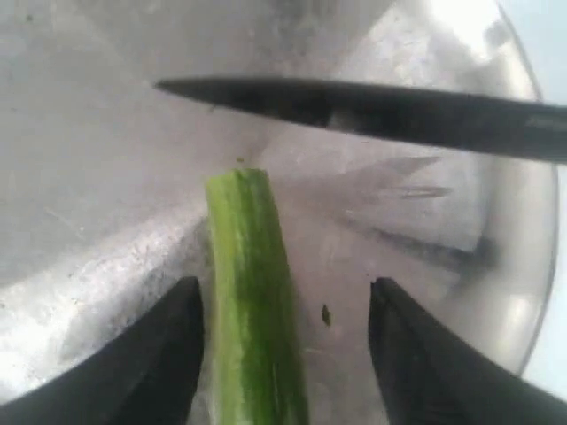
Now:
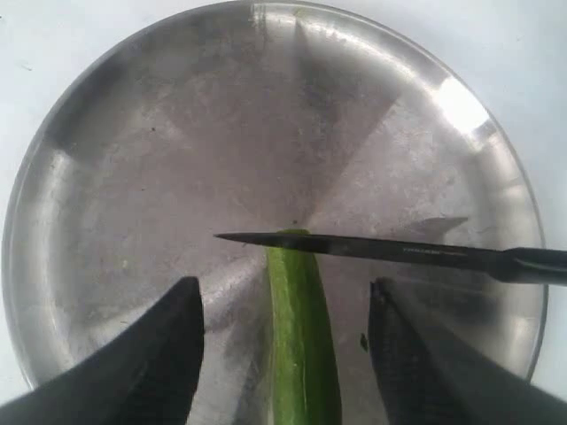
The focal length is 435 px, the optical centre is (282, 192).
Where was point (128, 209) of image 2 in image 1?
out of view
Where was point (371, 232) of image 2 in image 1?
[340, 175]
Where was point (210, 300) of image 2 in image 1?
[118, 267]
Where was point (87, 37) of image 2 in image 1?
out of view
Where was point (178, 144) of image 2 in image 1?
[68, 43]
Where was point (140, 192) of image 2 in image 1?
[9, 113]
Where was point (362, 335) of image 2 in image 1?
[325, 307]
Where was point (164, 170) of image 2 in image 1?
[46, 81]
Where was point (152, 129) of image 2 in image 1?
[28, 18]
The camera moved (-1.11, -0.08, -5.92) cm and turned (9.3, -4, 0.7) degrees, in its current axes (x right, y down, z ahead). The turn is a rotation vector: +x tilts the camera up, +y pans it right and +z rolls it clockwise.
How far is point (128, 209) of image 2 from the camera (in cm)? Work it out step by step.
Same point in image 1: out of view, so can't triangulate
Depth: about 21.2 cm
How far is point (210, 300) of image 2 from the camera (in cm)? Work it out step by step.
Same point in image 1: (118, 267)
Lens distortion: small
Corrected for the turn = (118, 267) rotated by (-9.3, 4, -0.7) degrees = (147, 342)
Shift in x = 147 - 210 = -63 px
Pixels from centre = 147 - 282 = -135 px
Depth = (focal length * move right - pixels from centre * move ahead) / shift = (435 * (-1.11) - (-135) * (-5.92)) / (-63) = (-482.85 - 799.2) / (-63) = -1282.05 / (-63) = 20.3 cm
